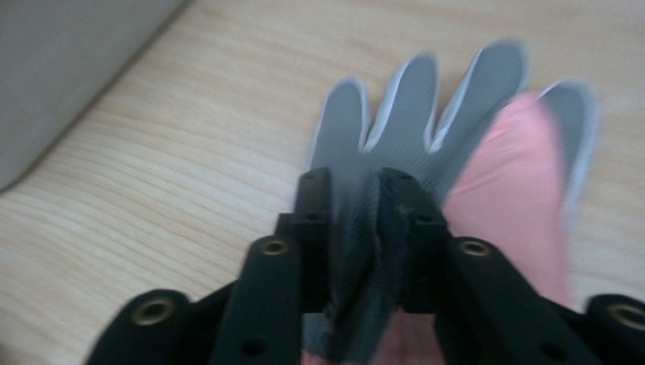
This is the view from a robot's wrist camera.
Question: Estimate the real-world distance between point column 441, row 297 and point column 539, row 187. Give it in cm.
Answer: 9.0 centimeters

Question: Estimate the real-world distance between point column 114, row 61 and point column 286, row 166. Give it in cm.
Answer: 13.7 centimeters

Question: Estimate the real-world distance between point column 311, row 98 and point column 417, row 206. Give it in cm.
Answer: 12.5 centimeters

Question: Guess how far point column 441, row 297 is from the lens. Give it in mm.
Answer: 71 millimeters

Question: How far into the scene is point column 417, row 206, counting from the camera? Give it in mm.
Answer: 81 millimeters

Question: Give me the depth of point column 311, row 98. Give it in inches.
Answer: 7.5 inches

